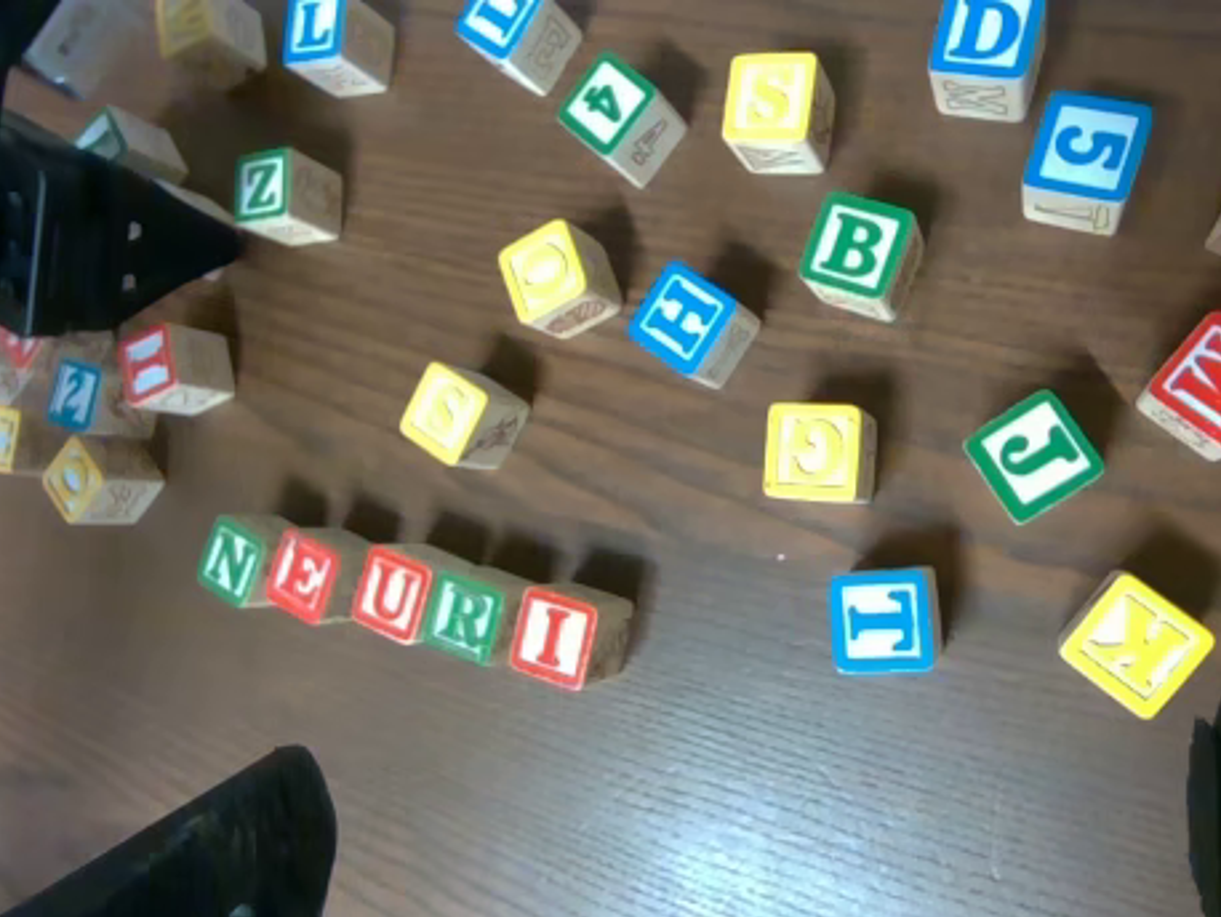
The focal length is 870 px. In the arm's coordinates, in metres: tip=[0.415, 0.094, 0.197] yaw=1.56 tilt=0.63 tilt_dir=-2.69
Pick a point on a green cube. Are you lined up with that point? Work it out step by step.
Green cube: pixel (1033, 454)
Going straight down, the gripper lands at: (919, 661)
Offset right in the image ≈ 0.034 m
Offset up in the image ≈ 0.060 m
Image right, in the arm's axes = (cos(yaw), sin(yaw)) = (cos(1.56), sin(1.56)) = (0.011, 1.000)
Image up, in the arm's axes = (-sin(yaw), cos(yaw)) = (-1.000, 0.011)
Move = offset right × image right + offset up × image up = 0.034 × (0.011, 1.000) + 0.060 × (-1.000, 0.011) = (-0.060, 0.035) m
Goal = tip + move = (0.415, 0.094) + (-0.060, 0.035) = (0.355, 0.129) m
Length of the move = √((-0.060)² + 0.035²) = 0.069 m
Lined up (within 0.02 m)? 0.069 ≥ 0.02, so no
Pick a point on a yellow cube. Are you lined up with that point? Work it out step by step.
Yellow cube: pixel (819, 438)
Going straight down, the gripper lands at: (919, 661)
Offset right in the image ≈ -0.030 m
Offset up in the image ≈ 0.069 m
Image right, in the arm's axes = (cos(yaw), sin(yaw)) = (cos(1.56), sin(1.56)) = (0.011, 1.000)
Image up, in the arm's axes = (-sin(yaw), cos(yaw)) = (-1.000, 0.011)
Move = offset right × image right + offset up × image up = -0.030 × (0.011, 1.000) + 0.069 × (-1.000, 0.011) = (-0.069, -0.029) m
Goal = tip + move = (0.415, 0.094) + (-0.069, -0.029) = (0.346, 0.065) m
Length of the move = √((-0.069)² + (-0.029)²) = 0.075 m
Lined up (within 0.02 m)? 0.075 ≥ 0.02, so no
